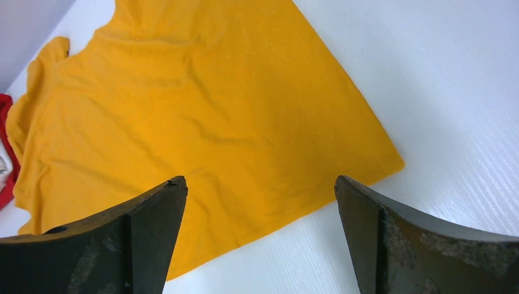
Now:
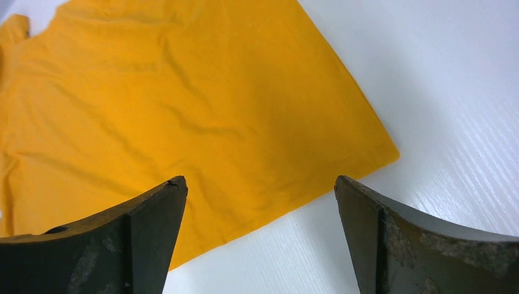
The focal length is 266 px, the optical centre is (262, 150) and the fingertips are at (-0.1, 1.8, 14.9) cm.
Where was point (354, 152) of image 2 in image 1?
[362, 162]
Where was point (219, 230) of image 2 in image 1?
[233, 234]
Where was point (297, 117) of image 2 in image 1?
[309, 129]
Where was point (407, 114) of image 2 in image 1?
[412, 126]
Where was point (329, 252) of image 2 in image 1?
[338, 257]
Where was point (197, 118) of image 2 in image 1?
[216, 129]
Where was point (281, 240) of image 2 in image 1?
[292, 245]
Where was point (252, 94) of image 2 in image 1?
[268, 107]
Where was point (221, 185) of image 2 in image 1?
[236, 191]
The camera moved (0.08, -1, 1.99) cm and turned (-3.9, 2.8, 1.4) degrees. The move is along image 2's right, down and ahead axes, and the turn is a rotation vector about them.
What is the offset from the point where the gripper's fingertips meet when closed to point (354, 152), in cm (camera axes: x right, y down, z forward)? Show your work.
In image 1: (362, 162)
Lens distortion: small, but the point shifts too little to triangulate reliably
Depth by eye ≈ 23.0 cm
Right of the camera = (x − centre x) × depth ÷ focal length = (354 − 262) × 23.0 ÷ 266 = 8.0 cm
Down from the camera = (y − centre y) × depth ÷ focal length = (152 − 150) × 23.0 ÷ 266 = 0.2 cm
From the fingertips = (right, down, depth) − fingertips = (8.0, 0.2, 23.0) − (-0.1, 1.8, 14.9) = (8.1, -1.6, 8.1) cm
Between the fingers? no
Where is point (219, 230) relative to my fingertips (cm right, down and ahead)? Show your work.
In image 1: (233, 234)
Lens distortion: small
Without the rotation = (233, 234) rotated by (3.9, -2.8, -1.4) degrees = (222, 216)
Shift in y = 216 − 230 = -14 px
Pixels from centre = 216 − 150 = 66 px
Depth = (focal length × move down − pixels from centre × move ahead) ÷ shift = (266 × (-1) − 66 × 1.99) ÷ (-14) = (-266 − 131.34) ÷ (-14) = -397.34 ÷ (-14) = 28.4 cm
Right of the camera = (x − centre x) × depth ÷ focal length = (219 − 262) × 28.4 ÷ 266 = -4.6 cm
Down from the camera = (y − centre y) × depth ÷ focal length = (230 − 150) × 28.4 ÷ 266 = 8.5 cm
From the fingertips = (right, down, depth) − fingertips = (-4.6, 8.5, 28.4) − (-0.1, 1.8, 14.9) = (-4.5, 6.7, 13.5) cm
Between the fingers? no
